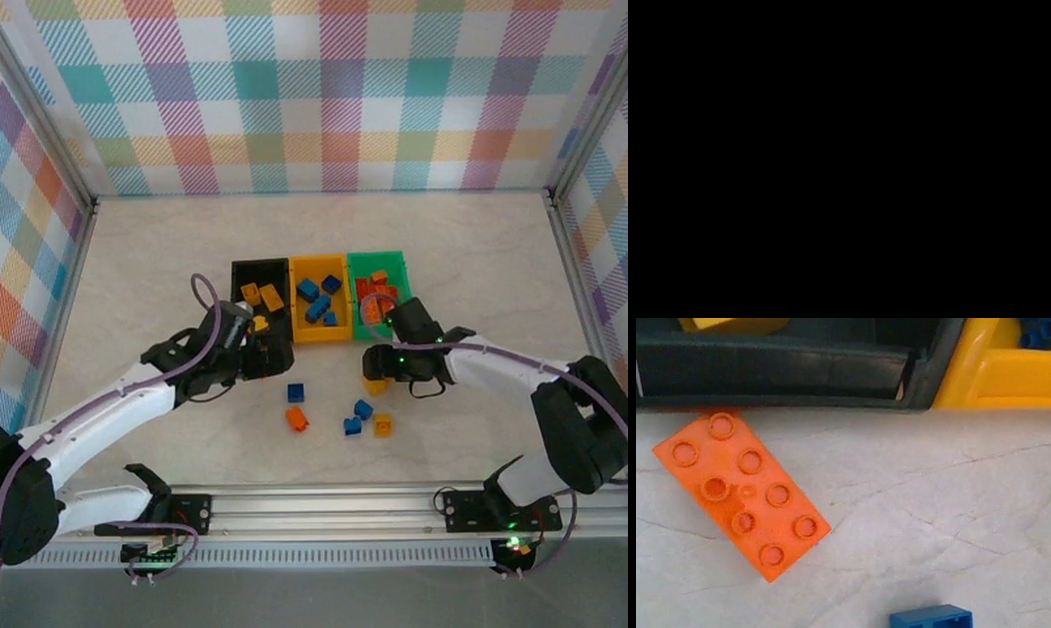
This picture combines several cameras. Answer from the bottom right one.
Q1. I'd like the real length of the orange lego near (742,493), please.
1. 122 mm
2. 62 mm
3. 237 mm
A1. 2. 62 mm

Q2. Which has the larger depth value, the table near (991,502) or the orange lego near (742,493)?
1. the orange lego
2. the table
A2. 2. the table

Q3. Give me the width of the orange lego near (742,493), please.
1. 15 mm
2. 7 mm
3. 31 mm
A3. 3. 31 mm

